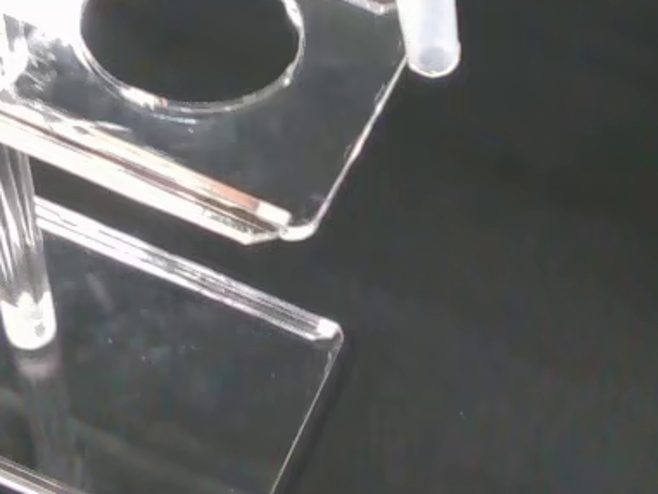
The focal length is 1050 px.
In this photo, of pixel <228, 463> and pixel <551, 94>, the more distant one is pixel <551, 94>.
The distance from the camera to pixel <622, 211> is 44.1cm.
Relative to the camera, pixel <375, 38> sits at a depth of 22.4cm.
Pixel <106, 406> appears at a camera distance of 36.9cm.
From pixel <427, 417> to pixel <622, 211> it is 13.2cm.
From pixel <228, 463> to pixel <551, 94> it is 22.3cm.
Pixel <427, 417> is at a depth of 38.1cm.
